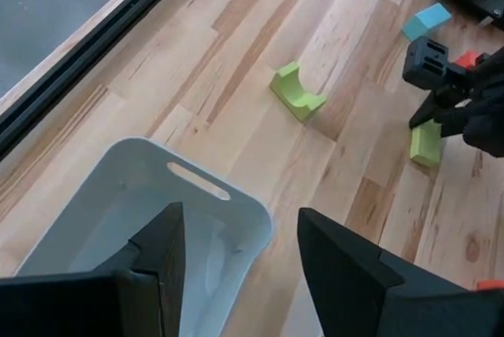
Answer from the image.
> Would nudging the camera leftward bring the small green block seen at 427,133 closer to the middle of the view?
no
> Seen from the camera, in which direction would pushing the small green block seen at 427,133 sideways never bring it nearer to the lime green block seen at 301,100: left or right?
right
> If a banner gradually covered the image from the top down, which of the lime green block seen at 301,100 or the cyan block seen at 431,17 would be hidden first?
the cyan block
> Suppose the robot is aiming for the lime green block seen at 301,100 but is positioned above the cyan block seen at 431,17 by mistake. To fix this, should it move right or left?
left
> One statement says the cyan block seen at 431,17 is right of the image centre; another says it is left. Which should be accepted, the first or the second?
the first
